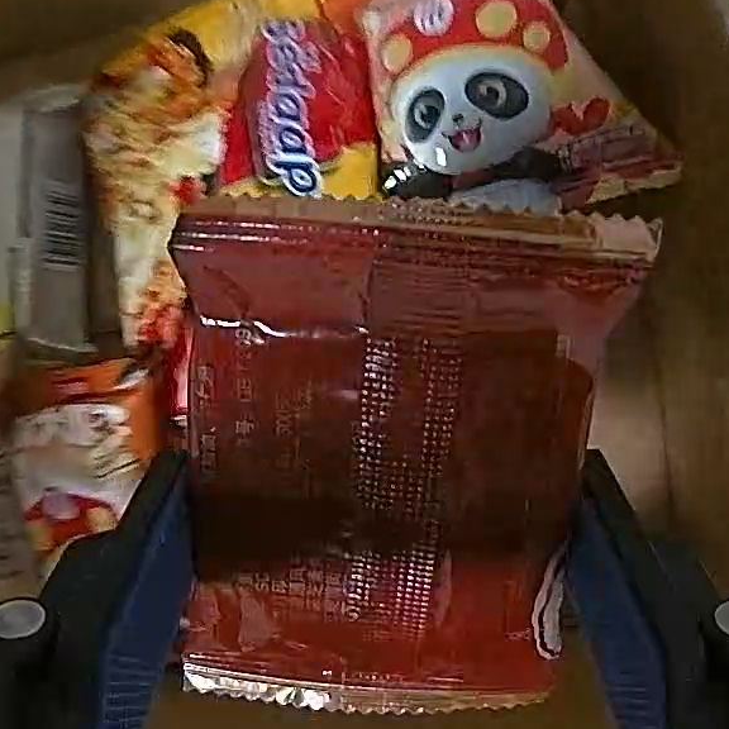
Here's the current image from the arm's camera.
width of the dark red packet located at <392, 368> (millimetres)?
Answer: 52mm
